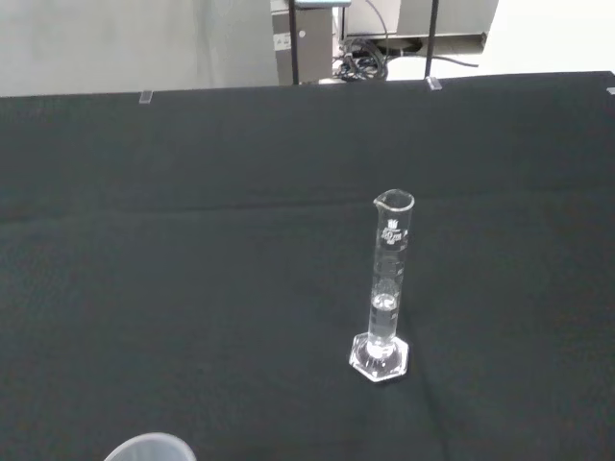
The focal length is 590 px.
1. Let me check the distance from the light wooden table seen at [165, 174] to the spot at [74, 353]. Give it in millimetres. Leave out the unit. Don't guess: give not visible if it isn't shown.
not visible
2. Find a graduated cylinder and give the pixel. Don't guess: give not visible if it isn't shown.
[386, 288]
